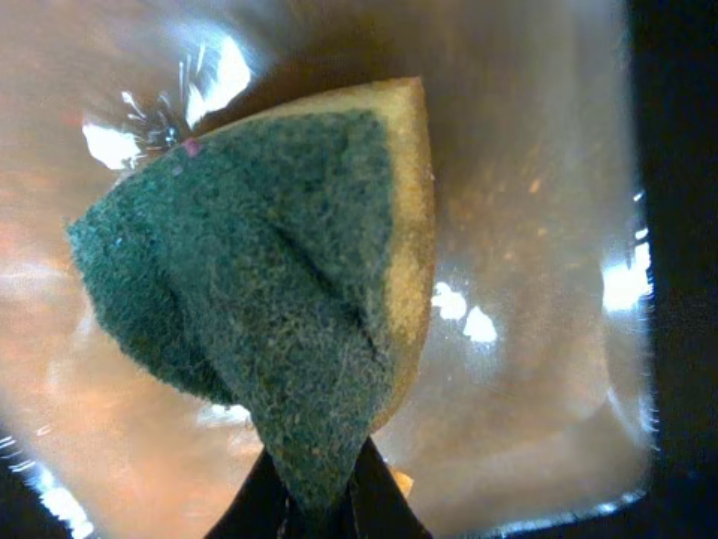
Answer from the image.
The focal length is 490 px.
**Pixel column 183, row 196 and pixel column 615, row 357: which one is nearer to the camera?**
pixel column 183, row 196

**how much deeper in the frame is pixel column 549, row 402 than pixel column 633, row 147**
around 3.1 centimetres

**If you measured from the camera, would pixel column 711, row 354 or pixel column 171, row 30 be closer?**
pixel column 171, row 30

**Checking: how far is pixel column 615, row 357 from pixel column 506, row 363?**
around 2.8 centimetres

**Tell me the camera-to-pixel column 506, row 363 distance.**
around 13.0 centimetres

